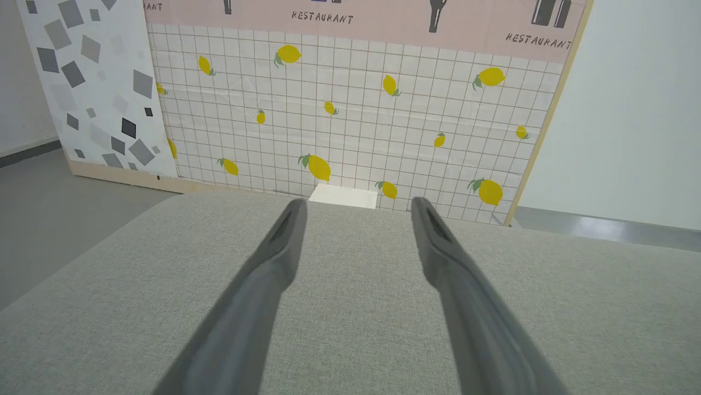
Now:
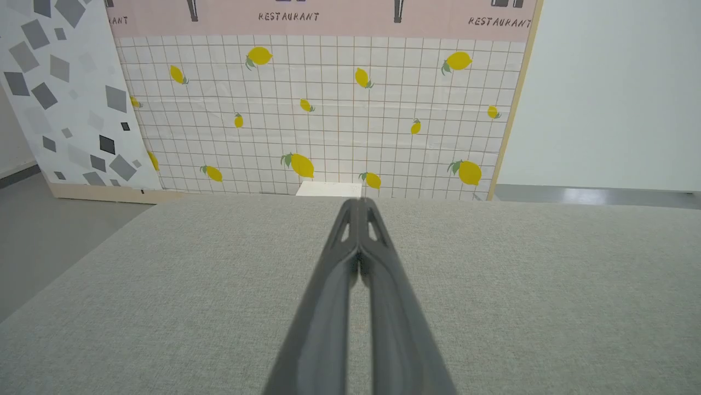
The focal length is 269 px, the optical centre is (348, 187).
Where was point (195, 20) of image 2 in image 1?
[228, 12]
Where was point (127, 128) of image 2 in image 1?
[150, 114]
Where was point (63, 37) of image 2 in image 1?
[97, 18]
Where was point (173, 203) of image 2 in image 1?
[190, 197]
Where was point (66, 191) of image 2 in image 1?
[84, 169]
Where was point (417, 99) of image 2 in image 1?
[444, 111]
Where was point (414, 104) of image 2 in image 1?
[441, 117]
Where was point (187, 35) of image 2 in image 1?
[219, 27]
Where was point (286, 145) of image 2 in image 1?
[305, 145]
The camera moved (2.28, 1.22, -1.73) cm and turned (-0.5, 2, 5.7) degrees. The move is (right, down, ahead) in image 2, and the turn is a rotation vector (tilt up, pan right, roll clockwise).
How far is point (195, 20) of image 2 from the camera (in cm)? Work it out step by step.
Match in image 1: (228, 12)
Lens distortion: small
Corrected for the turn = (228, 12) rotated by (0.5, -2, -5.7) degrees = (198, 19)
Parallax in x = 198 - 195 = 3 px, too small to triangulate
Depth by eye: about 75.5 cm
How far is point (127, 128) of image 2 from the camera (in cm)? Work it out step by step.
Match in image 1: (150, 114)
Lens distortion: small
Corrected for the turn = (150, 114) rotated by (0.5, -2, -5.7) degrees = (128, 131)
Parallax in y = 131 - 128 = 3 px, too small to triangulate
Depth by eye: about 92.6 cm
